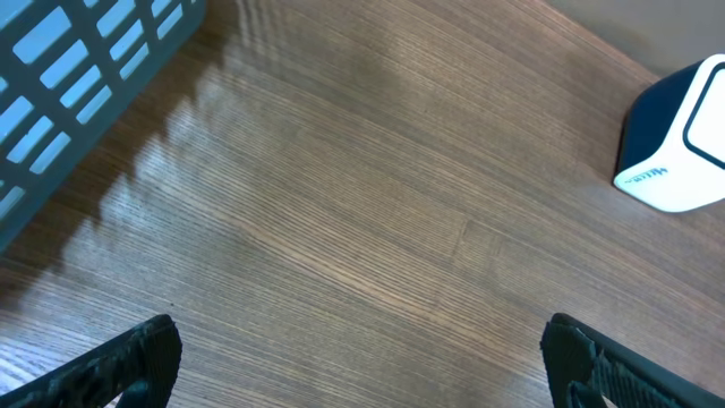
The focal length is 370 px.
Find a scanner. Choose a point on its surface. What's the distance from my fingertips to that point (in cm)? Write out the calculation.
Where the fingertips would meet: at (360, 335), depth ≈ 9.5 cm
Scanner: at (680, 143), depth ≈ 32.3 cm
Ahead = object depth − fingertip depth = 32.3 − 9.5 = 22.8 cm
Right of the fingertips ≈ 28.2 cm
Down from the fingertips ≈ -8.9 cm
Distance = √(ahead² + right² + down²) = √(22.8² + 28.2² + (-8.9)²) = 37.3 cm
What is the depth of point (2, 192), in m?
0.184
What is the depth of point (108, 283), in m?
0.242
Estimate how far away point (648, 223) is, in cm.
37.7
